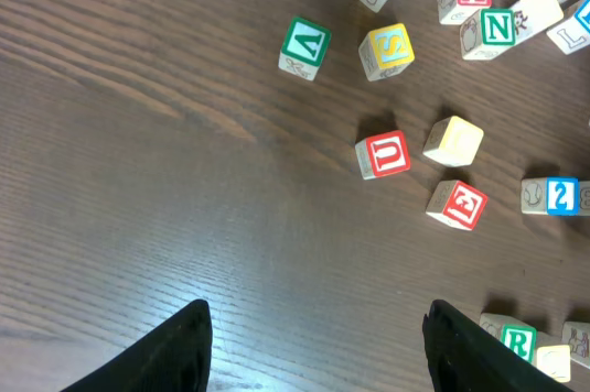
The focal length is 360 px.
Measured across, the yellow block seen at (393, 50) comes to 3 cm.
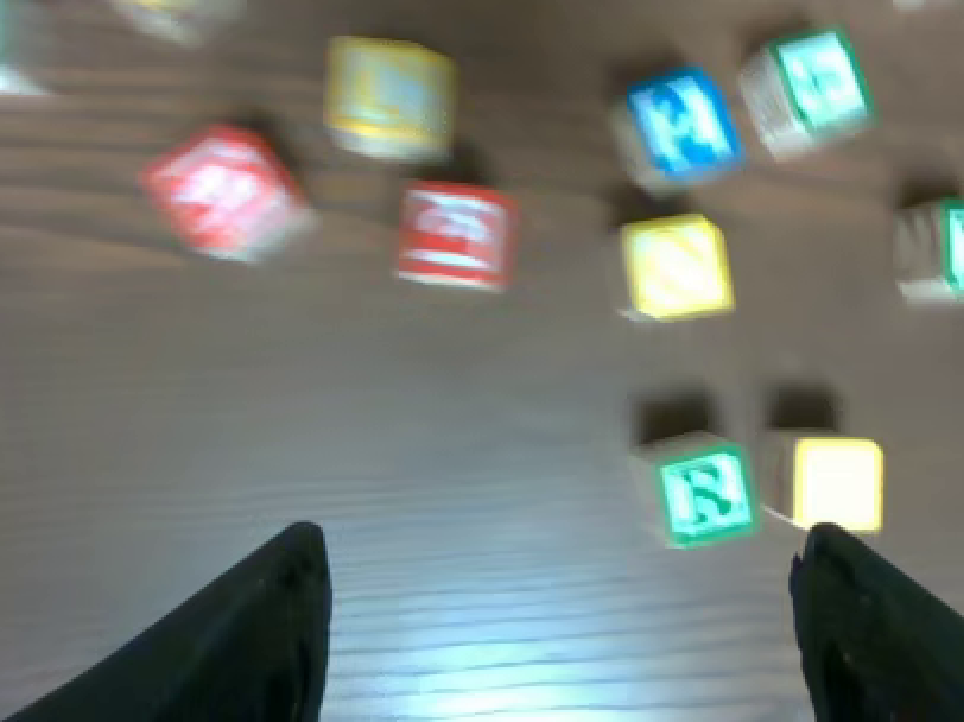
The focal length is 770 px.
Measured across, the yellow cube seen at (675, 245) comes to 3 cm.
